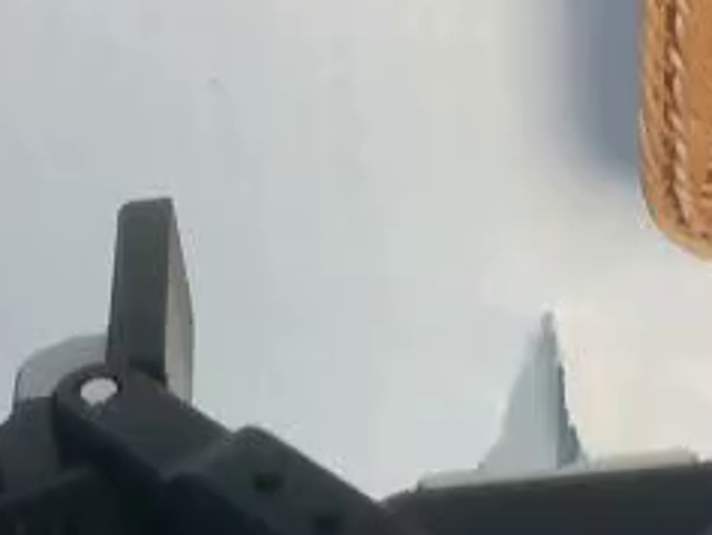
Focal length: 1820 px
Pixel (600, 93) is 0 millimetres above the work surface.
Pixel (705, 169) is 44 millimetres above the work surface.
